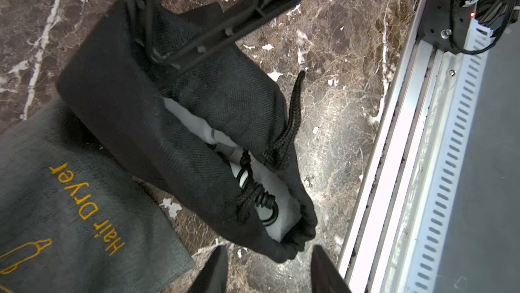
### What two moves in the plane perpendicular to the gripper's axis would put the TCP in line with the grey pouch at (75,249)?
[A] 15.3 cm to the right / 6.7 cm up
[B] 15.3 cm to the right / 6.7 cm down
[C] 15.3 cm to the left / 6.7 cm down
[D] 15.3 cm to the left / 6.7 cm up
C

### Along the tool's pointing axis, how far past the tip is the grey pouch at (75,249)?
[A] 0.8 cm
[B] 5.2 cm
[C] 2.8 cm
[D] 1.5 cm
B

